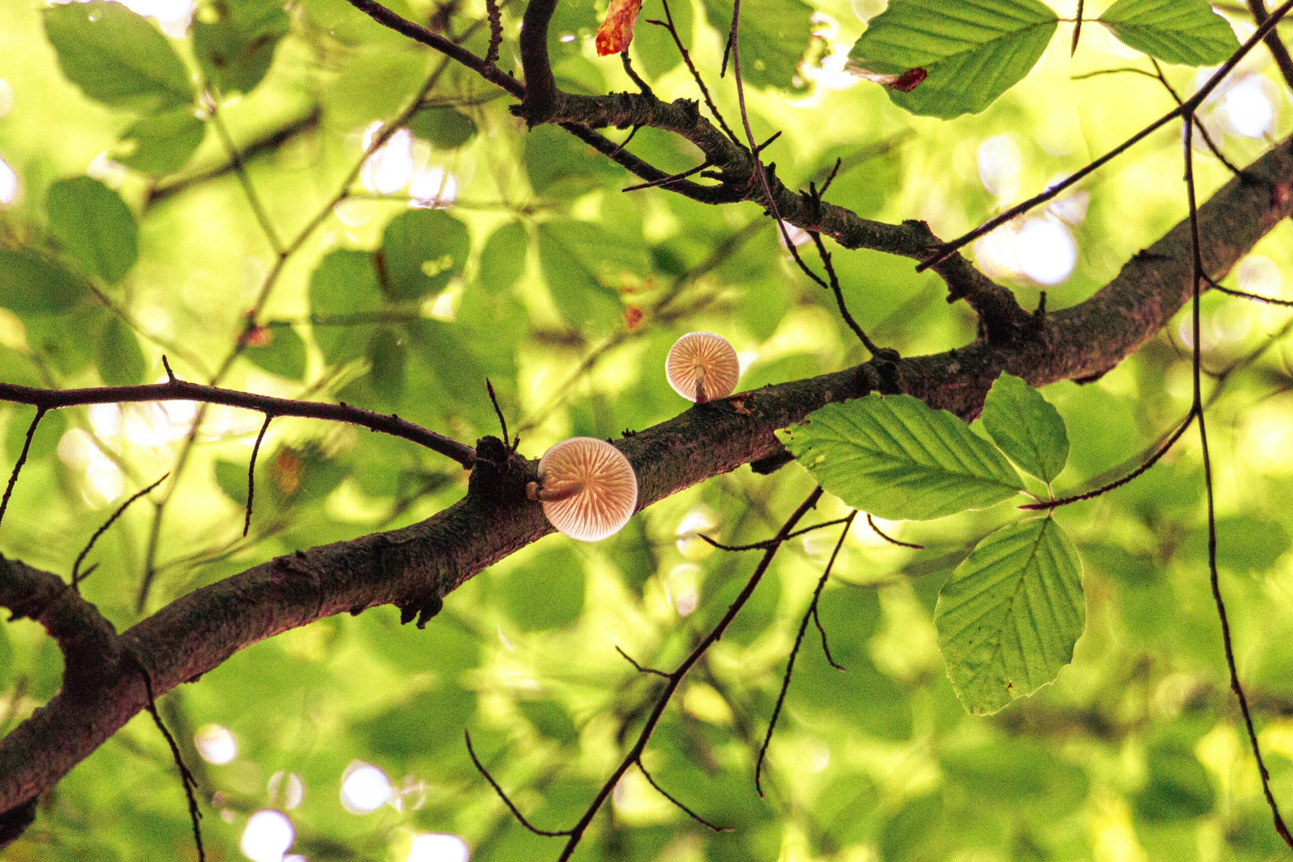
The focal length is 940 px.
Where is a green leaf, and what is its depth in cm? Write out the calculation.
Position in the image: (900, 459)
Edges: (779, 433), (1022, 485)
Span in the image = √((1022 - 779)² + (485 - 433)²) = 249 px
Physical span ≈ 6.4 cm
Depth = focal length · physical span / span in the image = 940 · 6.4 / 249 = 24.2 cm
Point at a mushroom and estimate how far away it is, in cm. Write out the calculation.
Position in the image: (586, 489)
Edges: (543, 454), (627, 522)
Span in the image = √((627 - 543)² + (522 - 454)²) = 108 px
Physical span ≈ 2.9 cm
Depth = focal length · physical span / span in the image = 940 · 2.9 / 108 = 25.2 cm
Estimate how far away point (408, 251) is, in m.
0.37
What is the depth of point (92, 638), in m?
0.18
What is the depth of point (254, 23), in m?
0.35
